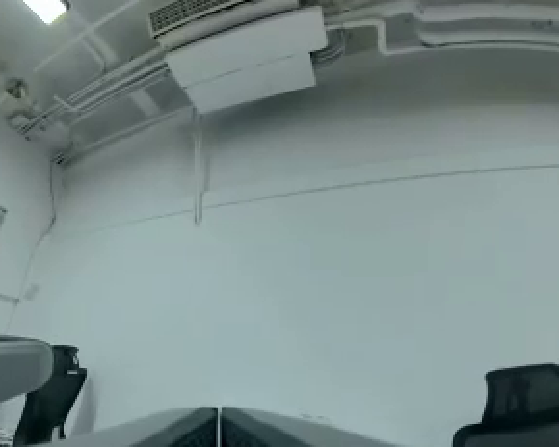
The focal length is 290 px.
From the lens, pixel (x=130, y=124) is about 248.9 cm away.
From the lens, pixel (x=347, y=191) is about 170.7 cm away.
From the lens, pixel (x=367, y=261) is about 146.7 cm away.
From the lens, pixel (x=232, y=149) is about 210.8 cm away.
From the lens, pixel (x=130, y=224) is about 200.7 cm away.
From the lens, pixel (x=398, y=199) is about 160.7 cm away.
